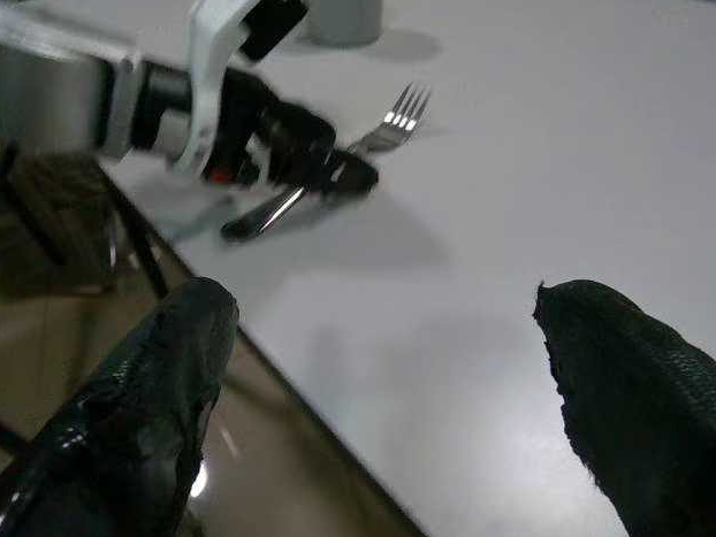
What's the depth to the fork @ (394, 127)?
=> ~34.8 centimetres
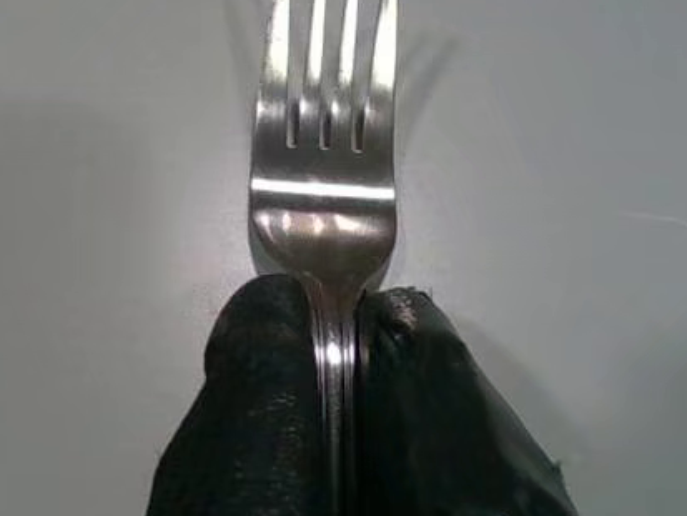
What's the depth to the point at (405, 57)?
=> ~12.0 centimetres
